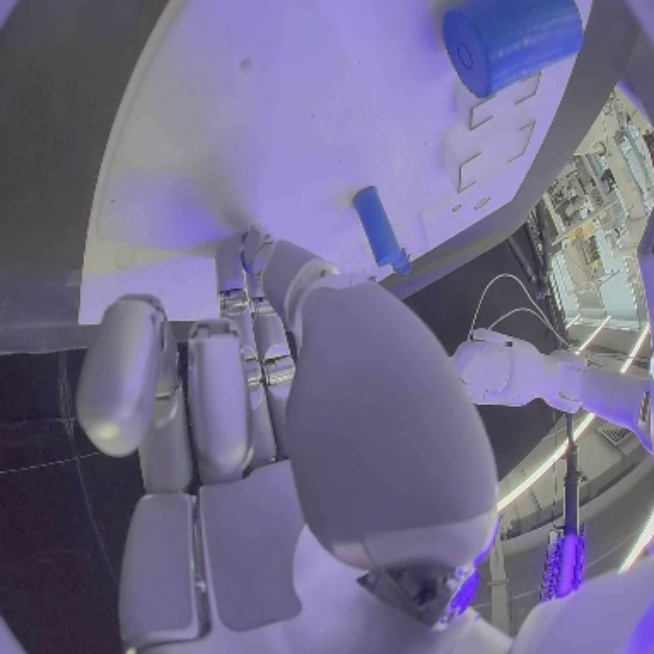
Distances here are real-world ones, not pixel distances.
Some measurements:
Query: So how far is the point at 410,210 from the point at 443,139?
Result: 0.075 metres.
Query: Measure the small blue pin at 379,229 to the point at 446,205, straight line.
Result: 0.138 metres.
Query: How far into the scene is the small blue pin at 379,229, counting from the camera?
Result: 0.125 metres.
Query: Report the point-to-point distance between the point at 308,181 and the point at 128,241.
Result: 0.109 metres.
